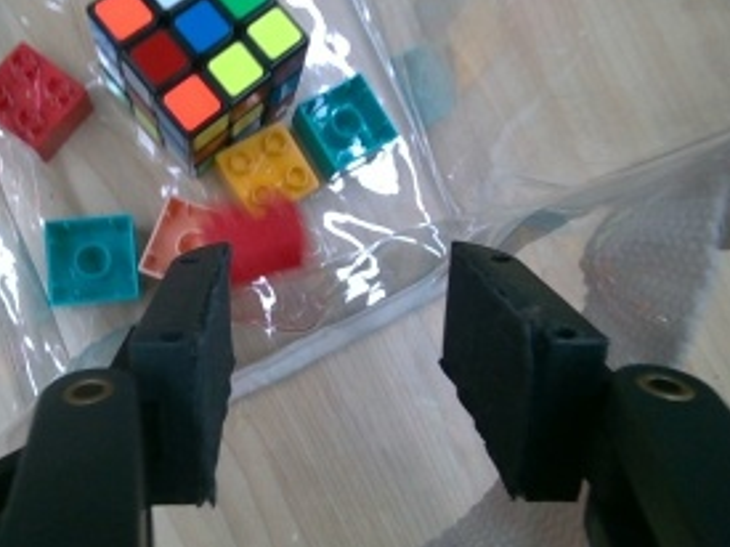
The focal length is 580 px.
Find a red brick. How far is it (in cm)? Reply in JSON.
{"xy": [261, 245], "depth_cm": 22.6}
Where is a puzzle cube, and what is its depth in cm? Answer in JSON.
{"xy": [200, 41], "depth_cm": 19.2}
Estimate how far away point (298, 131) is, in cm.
24.1
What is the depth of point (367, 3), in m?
0.270
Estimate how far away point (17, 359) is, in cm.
22.3
